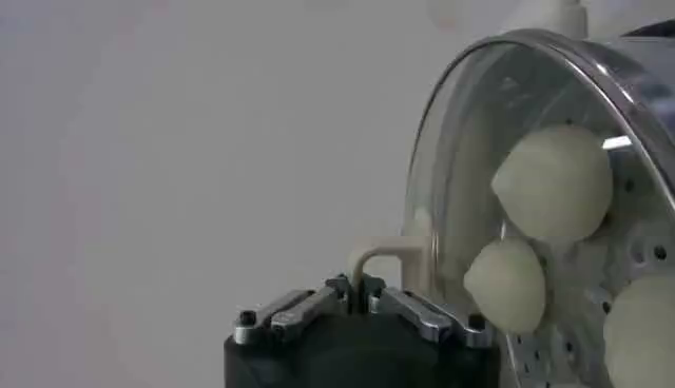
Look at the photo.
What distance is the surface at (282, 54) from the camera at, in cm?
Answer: 53.0 centimeters
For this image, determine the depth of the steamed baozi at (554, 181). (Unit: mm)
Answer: 195 millimeters
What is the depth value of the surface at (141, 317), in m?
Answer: 0.552 meters
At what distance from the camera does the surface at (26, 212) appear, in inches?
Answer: 21.2 inches
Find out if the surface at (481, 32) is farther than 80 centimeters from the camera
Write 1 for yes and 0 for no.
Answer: 0
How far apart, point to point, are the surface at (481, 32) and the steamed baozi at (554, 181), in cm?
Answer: 41.9 centimeters
